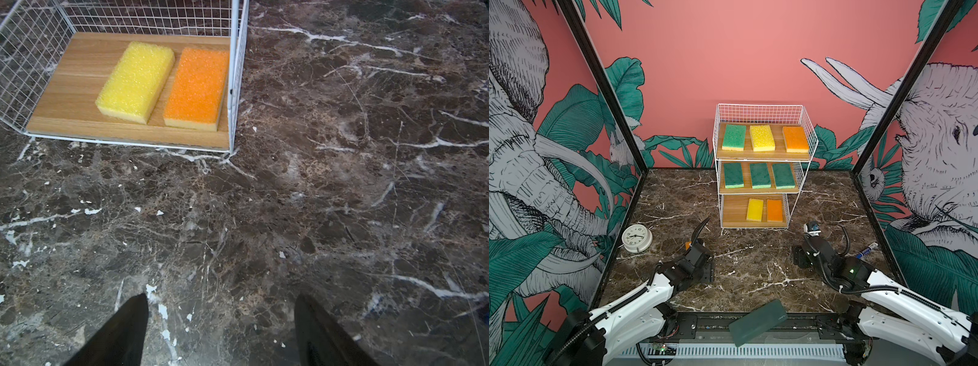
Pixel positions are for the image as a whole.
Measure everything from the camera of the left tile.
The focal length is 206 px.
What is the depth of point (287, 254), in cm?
22.8
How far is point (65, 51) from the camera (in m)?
0.340
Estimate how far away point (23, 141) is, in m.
0.300
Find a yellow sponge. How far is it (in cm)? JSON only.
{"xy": [134, 81], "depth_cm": 28.1}
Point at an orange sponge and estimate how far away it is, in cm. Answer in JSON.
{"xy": [196, 89], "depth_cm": 27.1}
